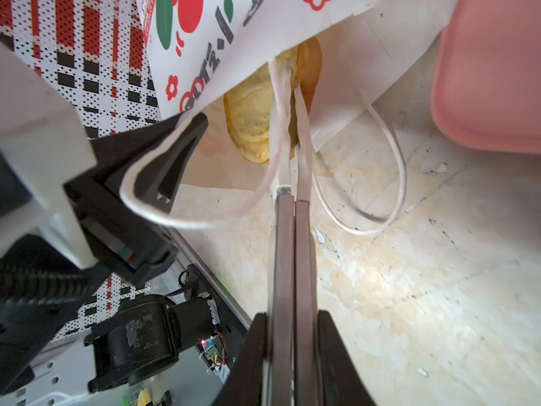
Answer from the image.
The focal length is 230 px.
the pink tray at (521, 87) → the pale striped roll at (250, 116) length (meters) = 0.16
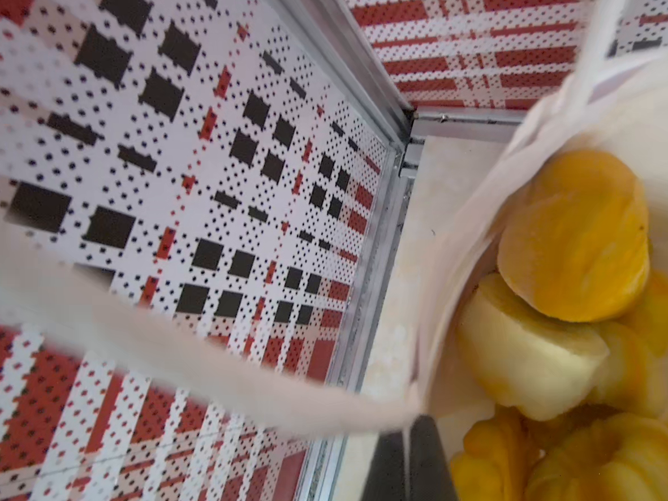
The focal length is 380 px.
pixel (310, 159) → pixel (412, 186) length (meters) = 0.12
